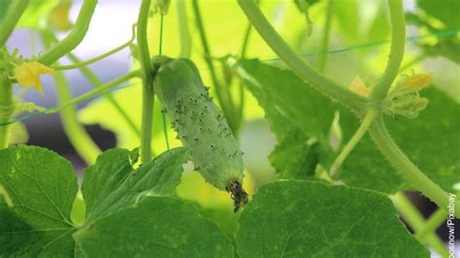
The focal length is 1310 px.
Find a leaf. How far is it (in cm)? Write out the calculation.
Location: (128, 180)
Endpoints: (82, 194), (185, 161)
Apparent span = √((185 − 82)² + (194 − 161)²) = 108 px
Physical span ≈ 6.5 cm
Distance = focal length × physical span / apparent span = 1310 × 6.5 / 108 = 78.8 cm
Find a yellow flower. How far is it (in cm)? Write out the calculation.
Location: (32, 74)
Endpoints: (15, 75), (55, 73)
Apparent span = √((55 − 15)² + (75 − 73)²) = 40 px
Physical span ≈ 2.6 cm
Distance = focal length × physical span / apparent span = 1310 × 2.6 / 40 = 85.2 cm
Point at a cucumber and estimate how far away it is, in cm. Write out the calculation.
Location: (200, 126)
Endpoints: (163, 56), (243, 204)
Apparent span = √((243 − 163)² + (204 − 56)²) = 168 px
Physical span ≈ 11.0 cm
Distance = focal length × physical span / apparent span = 1310 × 11.0 / 168 = 85.8 cm
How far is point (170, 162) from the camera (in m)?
0.772
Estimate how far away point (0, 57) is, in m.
0.866
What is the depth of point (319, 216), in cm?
79.0
